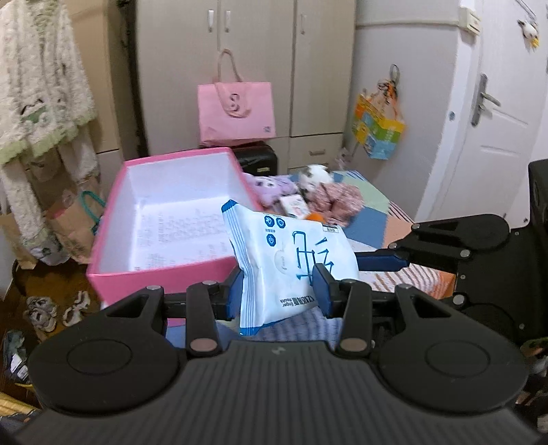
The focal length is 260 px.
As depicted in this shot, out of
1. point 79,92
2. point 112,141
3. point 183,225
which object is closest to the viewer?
point 183,225

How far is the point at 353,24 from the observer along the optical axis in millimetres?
1001

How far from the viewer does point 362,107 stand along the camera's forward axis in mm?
1035

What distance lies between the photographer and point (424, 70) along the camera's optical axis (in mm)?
741

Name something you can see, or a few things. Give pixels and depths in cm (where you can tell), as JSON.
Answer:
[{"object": "open pink box", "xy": [164, 219], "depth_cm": 44.1}, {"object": "fluffy robe", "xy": [38, 78]}, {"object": "plush toy", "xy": [314, 178], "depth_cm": 47.9}, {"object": "patchwork cover", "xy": [373, 219], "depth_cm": 47.9}, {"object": "pink paper bag", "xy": [236, 110], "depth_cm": 97.2}]

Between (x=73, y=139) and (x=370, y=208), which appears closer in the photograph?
(x=370, y=208)

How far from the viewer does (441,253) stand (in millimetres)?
156

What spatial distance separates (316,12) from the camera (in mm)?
920

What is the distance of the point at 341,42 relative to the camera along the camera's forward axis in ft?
3.43

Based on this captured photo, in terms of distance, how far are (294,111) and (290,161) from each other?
10.86 inches

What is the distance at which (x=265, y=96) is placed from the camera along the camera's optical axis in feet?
3.25

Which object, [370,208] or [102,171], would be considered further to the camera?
[102,171]

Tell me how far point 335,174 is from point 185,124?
2.400 ft

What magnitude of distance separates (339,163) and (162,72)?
998 mm

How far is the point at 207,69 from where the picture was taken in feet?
3.02

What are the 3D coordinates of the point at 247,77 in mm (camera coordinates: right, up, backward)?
(-130, 588, -1007)

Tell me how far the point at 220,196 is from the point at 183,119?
68.6 cm

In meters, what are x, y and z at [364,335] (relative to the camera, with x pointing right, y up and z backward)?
(0.024, -0.034, -0.062)
